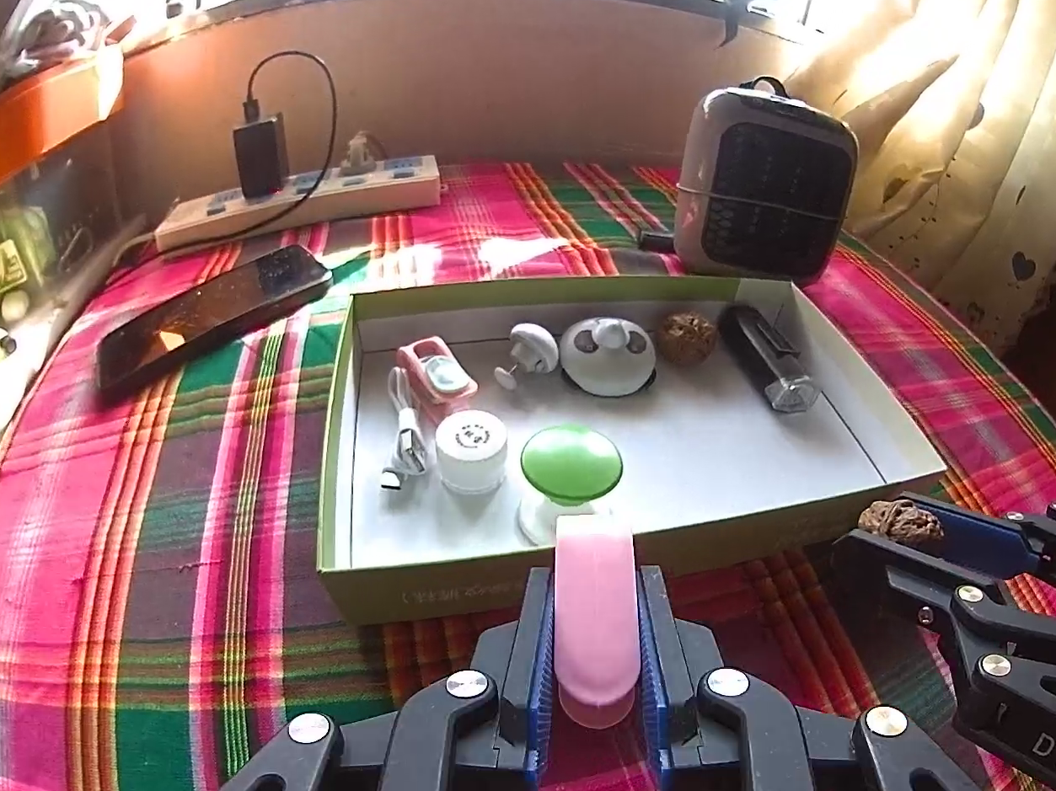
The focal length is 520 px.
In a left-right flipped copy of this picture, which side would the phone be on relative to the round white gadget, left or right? right
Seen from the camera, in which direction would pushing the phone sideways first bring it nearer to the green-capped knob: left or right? right
